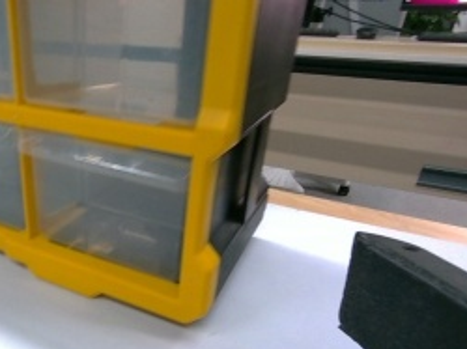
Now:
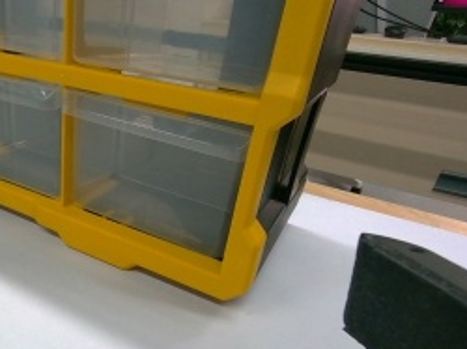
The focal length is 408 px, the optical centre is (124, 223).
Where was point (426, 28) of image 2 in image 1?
[398, 28]
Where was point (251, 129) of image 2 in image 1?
[190, 160]
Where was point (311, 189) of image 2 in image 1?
[282, 199]
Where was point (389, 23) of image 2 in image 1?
[361, 25]
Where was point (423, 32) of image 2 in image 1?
[395, 31]
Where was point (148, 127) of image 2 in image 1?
[97, 162]
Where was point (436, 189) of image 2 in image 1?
[419, 184]
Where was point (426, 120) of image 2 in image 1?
[404, 117]
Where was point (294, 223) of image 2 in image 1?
[261, 236]
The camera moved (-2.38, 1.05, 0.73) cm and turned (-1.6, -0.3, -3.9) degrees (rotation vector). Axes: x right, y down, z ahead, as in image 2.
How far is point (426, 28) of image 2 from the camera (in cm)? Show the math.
Same point in image 1: (398, 28)
Lens distortion: small
Corrected for the turn = (398, 28) rotated by (1.6, 0.3, 3.9) degrees = (418, 33)
Disparity in x = 418 − 426 = -8 px, too small to triangulate
Depth by eye ≈ 138.1 cm
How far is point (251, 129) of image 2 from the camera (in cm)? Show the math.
Same point in image 1: (190, 160)
Lens distortion: small
Corrected for the turn = (190, 160) rotated by (1.6, 0.3, 3.9) degrees = (197, 153)
Disparity in x = 197 − 251 = -54 px
Pixels from centre = 197 − 124 = 73 px
Depth = (focal length × move right − pixels from centre × move ahead) / disparity = (408 × (-2.38) − 73 × 0.73) / (-54) = (-971.04 − 53.29) / (-54) = -1024.33 / (-54) = 19.0 cm
